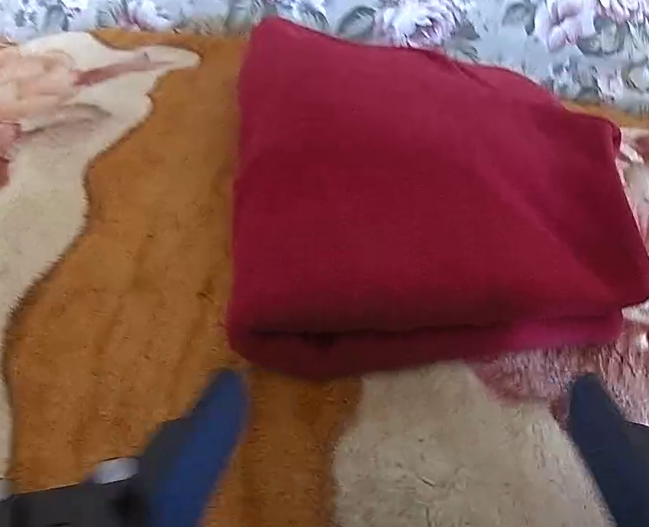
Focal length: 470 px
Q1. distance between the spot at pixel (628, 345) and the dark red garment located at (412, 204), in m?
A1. 0.13 m

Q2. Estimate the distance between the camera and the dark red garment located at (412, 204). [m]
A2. 0.17 m

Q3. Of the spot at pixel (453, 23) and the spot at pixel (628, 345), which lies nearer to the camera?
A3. The spot at pixel (628, 345)

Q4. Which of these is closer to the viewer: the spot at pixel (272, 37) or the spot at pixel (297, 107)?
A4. The spot at pixel (297, 107)

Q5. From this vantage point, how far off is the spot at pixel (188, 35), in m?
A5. 0.41 m

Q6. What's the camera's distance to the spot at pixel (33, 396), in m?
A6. 0.15 m

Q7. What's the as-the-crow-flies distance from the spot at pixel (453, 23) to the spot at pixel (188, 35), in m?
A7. 0.26 m

